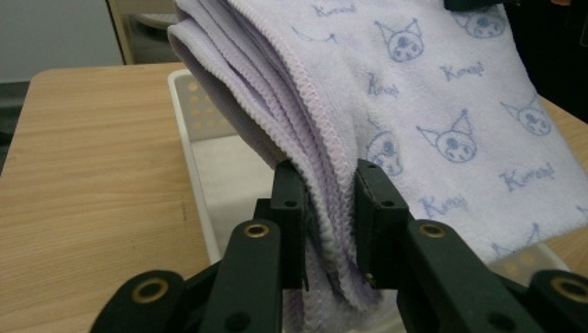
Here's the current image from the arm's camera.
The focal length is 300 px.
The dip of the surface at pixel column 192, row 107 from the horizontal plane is 84 degrees.
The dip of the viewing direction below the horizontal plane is 45 degrees.
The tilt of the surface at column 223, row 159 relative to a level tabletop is 0 degrees.
